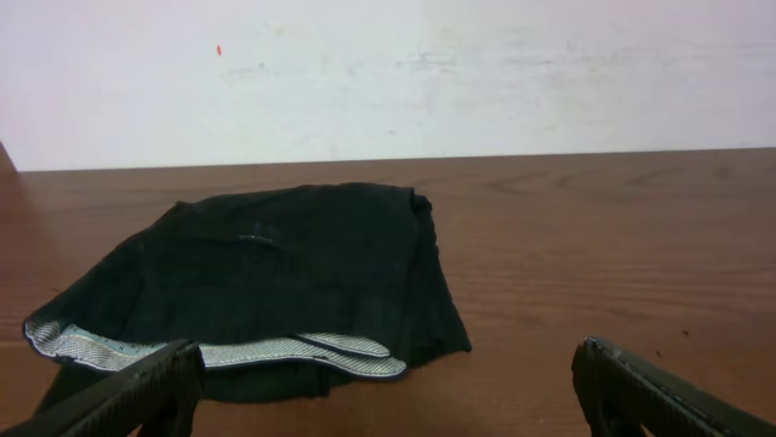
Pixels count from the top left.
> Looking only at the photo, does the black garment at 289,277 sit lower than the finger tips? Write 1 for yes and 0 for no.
0.
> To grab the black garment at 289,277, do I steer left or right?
Left.
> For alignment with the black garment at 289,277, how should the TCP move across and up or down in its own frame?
2.9 in left and 3.7 in down.
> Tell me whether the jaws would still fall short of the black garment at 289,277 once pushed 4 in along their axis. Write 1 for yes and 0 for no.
1
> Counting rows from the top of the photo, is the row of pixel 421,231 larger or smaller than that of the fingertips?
Smaller.
